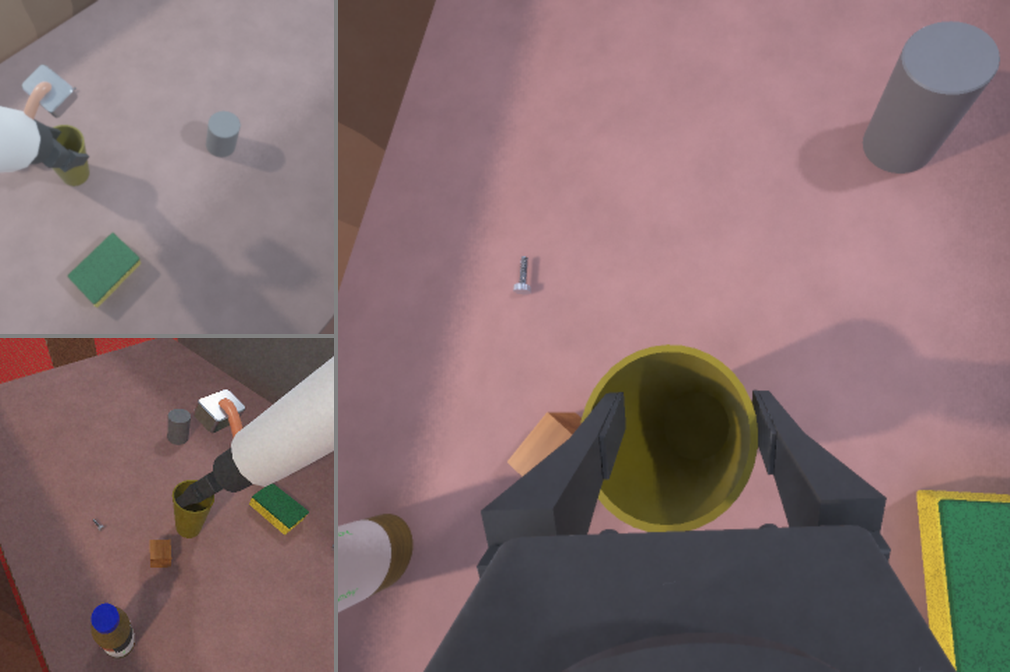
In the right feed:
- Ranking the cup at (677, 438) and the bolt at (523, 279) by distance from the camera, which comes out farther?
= bolt
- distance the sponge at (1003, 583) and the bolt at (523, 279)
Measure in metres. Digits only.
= 0.347
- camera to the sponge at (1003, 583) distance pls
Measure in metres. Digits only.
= 0.154
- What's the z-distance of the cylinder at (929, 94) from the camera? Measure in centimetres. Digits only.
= 18.3
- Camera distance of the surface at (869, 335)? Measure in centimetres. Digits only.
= 22.0
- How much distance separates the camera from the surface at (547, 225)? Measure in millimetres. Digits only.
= 288
